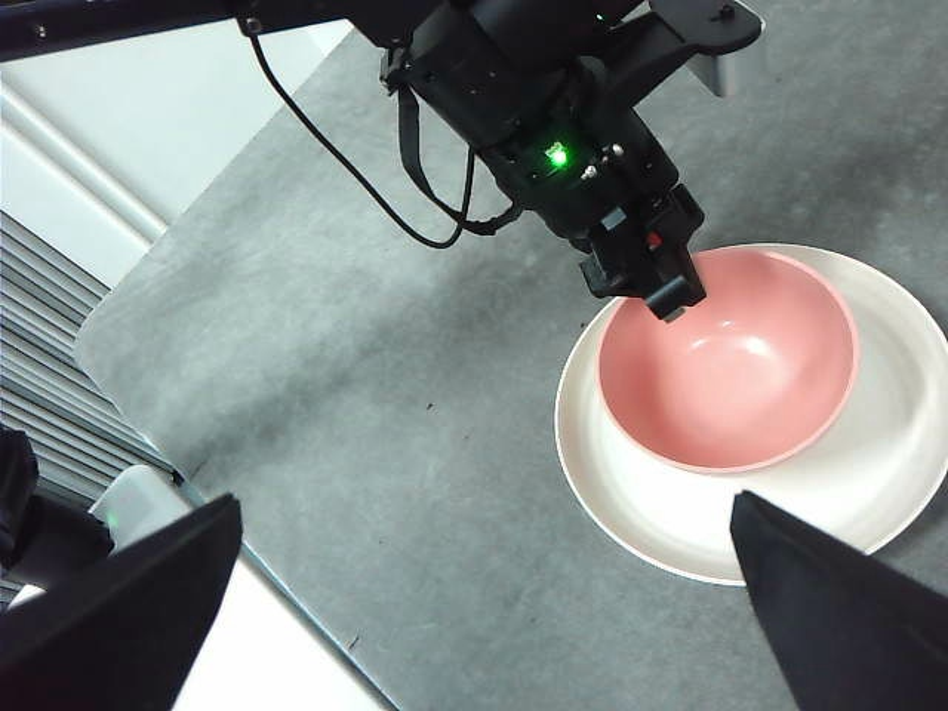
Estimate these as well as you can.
Operator: Right or left: which way to slide the gripper toward the bowl at pixel (x=726, y=357)?
Robot: right
Operator: Give the horizontal offset in the image from the fingertips to the plate at pixel (x=652, y=519). Use cm. Round it. Number only. Positive means right.
Robot: 9
Operator: In the approach direction, what's the distance between the fingertips and the bowl at pixel (x=726, y=357) (cm)? Round it. Number only.
Robot: 26
Operator: Tell me how much farther the gripper must advance to line up with the plate at pixel (x=652, y=519). Use cm. Round it. Number only.
Robot: 20
